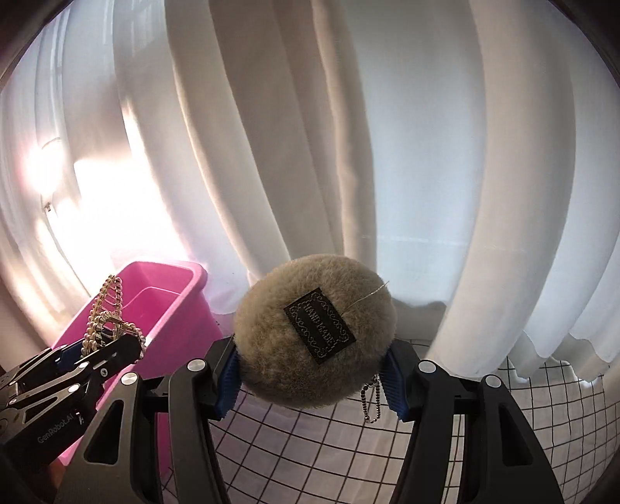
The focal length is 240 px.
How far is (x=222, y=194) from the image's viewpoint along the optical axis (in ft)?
0.819

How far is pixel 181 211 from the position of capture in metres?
0.303

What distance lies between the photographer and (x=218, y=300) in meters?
0.392

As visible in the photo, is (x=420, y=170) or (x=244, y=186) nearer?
(x=420, y=170)

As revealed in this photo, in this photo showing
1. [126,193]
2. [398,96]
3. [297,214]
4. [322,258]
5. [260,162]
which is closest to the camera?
[322,258]

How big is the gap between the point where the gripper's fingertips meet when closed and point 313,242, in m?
0.181

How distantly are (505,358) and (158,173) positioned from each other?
546 mm

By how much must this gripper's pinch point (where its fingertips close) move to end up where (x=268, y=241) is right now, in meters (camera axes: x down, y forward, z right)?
(-0.063, 0.163, -0.053)

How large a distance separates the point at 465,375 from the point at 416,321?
0.427 feet

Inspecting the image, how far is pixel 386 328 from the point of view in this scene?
0.305 ft

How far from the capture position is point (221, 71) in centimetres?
17.7

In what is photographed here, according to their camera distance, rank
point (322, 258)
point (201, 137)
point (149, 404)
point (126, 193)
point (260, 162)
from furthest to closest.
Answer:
point (126, 193) > point (260, 162) > point (201, 137) > point (322, 258) > point (149, 404)

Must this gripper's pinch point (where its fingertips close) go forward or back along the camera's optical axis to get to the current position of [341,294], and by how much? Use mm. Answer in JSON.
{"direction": "back", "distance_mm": 35}

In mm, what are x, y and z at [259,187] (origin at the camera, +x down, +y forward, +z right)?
(-86, 261, -59)

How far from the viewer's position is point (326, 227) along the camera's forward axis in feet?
0.930

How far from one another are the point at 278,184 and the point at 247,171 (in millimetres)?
38

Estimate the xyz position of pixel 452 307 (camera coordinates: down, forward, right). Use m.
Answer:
(0.064, 0.290, 0.199)

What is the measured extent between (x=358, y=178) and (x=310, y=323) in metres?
0.139

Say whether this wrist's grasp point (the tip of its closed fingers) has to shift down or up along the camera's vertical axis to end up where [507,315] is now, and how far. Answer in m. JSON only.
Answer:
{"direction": "down", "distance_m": 0.022}

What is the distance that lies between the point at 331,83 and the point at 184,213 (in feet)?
0.865

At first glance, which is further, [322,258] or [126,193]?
[126,193]

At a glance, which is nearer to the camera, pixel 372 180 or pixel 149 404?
pixel 149 404

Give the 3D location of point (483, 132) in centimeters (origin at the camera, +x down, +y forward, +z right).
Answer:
(-13.1, 16.5, 17.3)

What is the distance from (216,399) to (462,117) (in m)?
0.282

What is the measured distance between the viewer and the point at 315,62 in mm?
171

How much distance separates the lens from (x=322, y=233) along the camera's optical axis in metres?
0.289

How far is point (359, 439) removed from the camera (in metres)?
0.253
